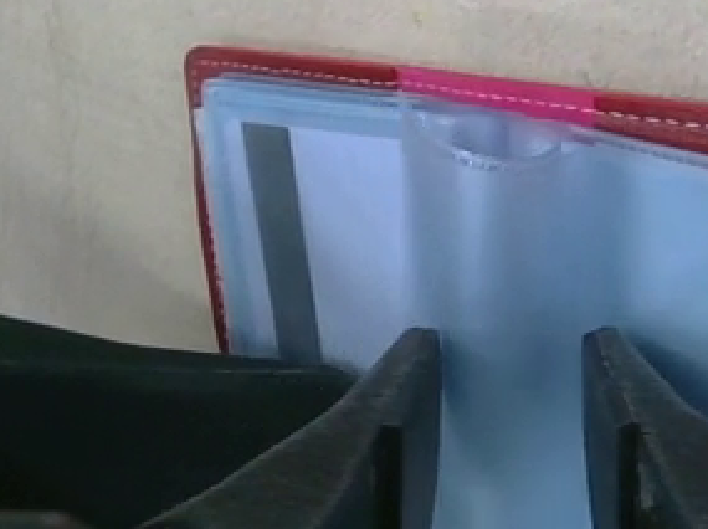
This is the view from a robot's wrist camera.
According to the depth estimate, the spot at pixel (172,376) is 0.179 m from the camera.
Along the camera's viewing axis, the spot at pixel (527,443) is 0.155 m out.
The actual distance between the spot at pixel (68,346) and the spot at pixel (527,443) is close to 0.084 m.
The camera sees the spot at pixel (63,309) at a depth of 0.303 m.
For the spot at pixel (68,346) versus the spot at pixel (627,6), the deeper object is the spot at pixel (68,346).
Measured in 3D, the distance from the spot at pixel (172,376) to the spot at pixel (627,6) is 0.100 m.
